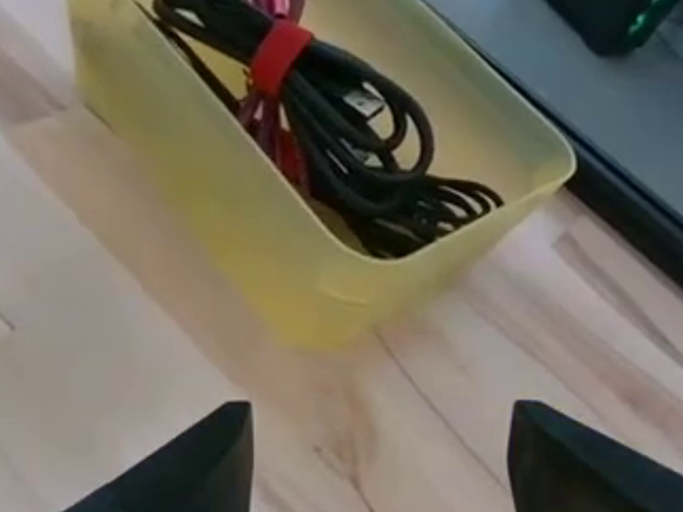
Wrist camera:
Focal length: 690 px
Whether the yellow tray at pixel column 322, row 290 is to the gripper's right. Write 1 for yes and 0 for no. 0
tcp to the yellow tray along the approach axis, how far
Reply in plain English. 10.8cm or so.
